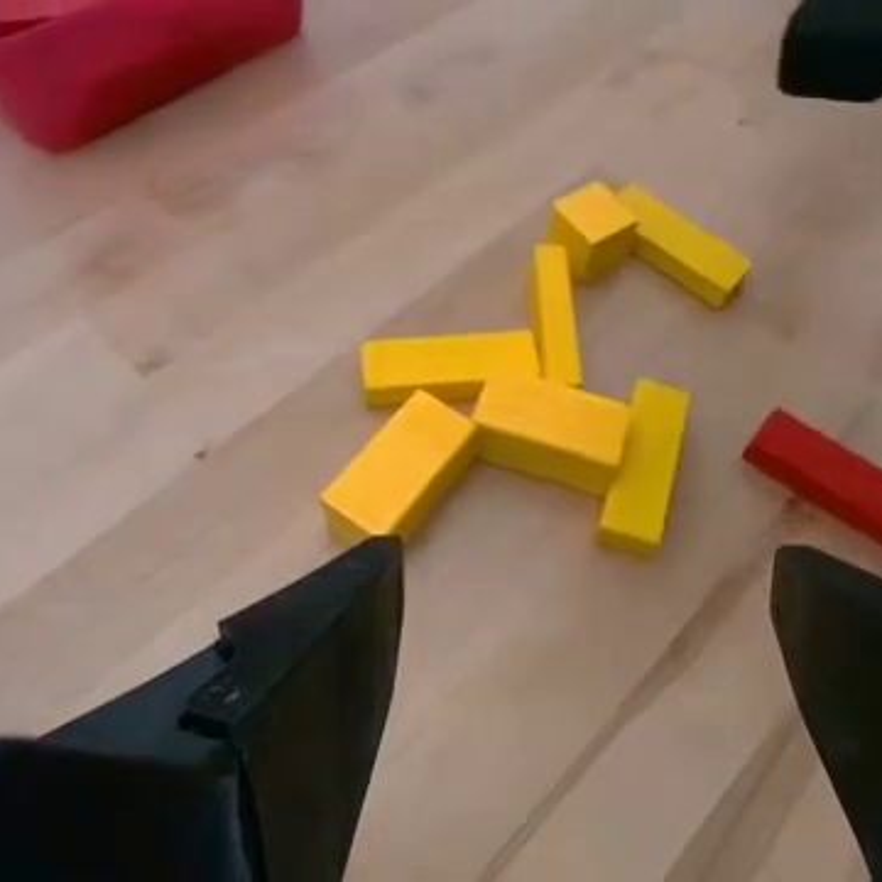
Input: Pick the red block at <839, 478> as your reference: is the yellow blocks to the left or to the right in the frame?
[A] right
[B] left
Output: B
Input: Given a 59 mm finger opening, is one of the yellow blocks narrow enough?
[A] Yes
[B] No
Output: A
